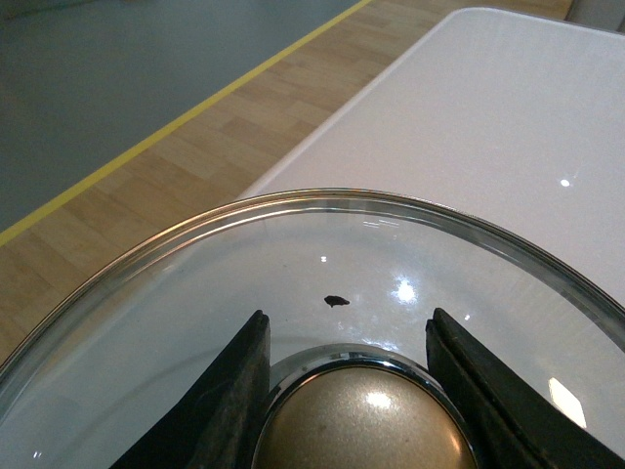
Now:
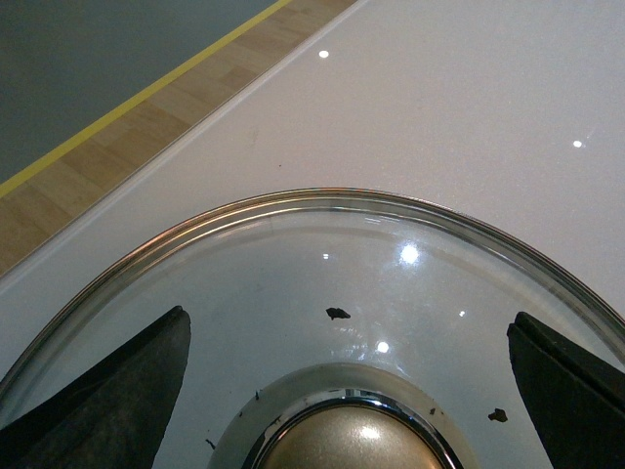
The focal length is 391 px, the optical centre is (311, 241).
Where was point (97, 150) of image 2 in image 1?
[99, 198]
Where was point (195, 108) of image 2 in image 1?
[196, 157]
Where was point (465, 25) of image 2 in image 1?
[449, 123]
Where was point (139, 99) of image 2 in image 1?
[141, 147]
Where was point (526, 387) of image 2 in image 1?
on the gripper
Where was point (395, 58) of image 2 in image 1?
[388, 156]
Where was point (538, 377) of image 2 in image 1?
on the gripper
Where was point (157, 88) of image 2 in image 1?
[159, 137]
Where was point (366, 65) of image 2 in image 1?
[362, 164]
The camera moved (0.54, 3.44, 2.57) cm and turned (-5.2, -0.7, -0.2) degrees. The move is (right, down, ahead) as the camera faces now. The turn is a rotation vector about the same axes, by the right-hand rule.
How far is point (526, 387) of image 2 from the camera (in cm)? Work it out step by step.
Same point in image 1: it moves with the camera, so can't triangulate
Depth ~ 9.2 cm
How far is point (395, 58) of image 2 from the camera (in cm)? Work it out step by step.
Same point in image 1: (388, 156)
Lens distortion: small
With the camera's turn undone = (388, 156) rotated by (5.2, 0.7, 0.2) degrees = (395, 118)
Shift in y = 118 - 58 = 60 px
Pixels from centre = 118 - 241 = -123 px
Depth = (focal length * move down - pixels from centre * move ahead) / shift = (391 * 3.44 - (-123) * 2.57) / 60 = (1345.04 - (-316.11)) / 60 = 1661.15 / 60 = 27.7 cm
